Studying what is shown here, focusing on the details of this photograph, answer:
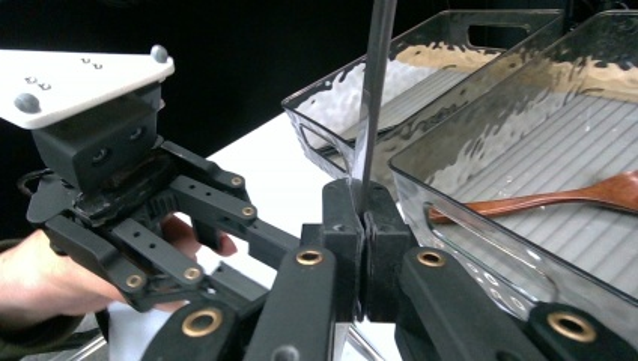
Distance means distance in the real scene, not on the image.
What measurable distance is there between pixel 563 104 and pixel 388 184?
19.9cm

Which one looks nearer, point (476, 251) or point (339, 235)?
point (339, 235)

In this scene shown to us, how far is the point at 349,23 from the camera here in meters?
1.128

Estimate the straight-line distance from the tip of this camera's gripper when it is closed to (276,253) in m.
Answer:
0.060

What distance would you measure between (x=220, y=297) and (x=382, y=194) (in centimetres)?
8.6

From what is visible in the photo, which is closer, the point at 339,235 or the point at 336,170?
the point at 339,235

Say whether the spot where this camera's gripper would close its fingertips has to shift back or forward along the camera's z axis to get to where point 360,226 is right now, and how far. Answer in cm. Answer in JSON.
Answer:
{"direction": "back", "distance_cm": 3.2}

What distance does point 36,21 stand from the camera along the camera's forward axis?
76.0cm

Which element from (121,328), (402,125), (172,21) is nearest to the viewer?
(402,125)

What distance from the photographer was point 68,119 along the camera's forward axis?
13.7 centimetres

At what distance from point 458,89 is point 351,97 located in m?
0.152

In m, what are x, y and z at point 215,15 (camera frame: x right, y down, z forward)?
(-0.289, -0.464, 0.917)

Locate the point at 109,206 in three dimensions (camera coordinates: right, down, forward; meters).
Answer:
(-0.096, 0.012, 0.149)

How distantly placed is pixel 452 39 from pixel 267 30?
0.705 m

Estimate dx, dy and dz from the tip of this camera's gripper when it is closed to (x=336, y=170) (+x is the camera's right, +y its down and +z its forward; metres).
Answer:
(0.009, -0.016, 0.215)

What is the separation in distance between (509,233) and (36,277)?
240mm

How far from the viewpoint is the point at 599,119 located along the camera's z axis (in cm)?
29.0

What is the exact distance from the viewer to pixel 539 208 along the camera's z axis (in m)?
0.242

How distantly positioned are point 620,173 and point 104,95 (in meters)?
0.314

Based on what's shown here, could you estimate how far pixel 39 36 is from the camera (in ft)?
2.528

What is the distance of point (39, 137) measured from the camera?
13.2cm

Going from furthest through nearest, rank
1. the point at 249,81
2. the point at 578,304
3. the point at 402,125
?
the point at 249,81, the point at 402,125, the point at 578,304

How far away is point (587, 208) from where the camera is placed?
22.9cm

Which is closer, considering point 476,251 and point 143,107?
point 143,107

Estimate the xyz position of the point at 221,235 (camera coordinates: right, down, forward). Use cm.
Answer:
(-5.9, 3.3, 19.9)

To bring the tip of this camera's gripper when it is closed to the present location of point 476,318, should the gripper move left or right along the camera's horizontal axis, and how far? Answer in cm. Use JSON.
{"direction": "right", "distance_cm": 1.7}

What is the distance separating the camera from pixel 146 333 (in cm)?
28.6
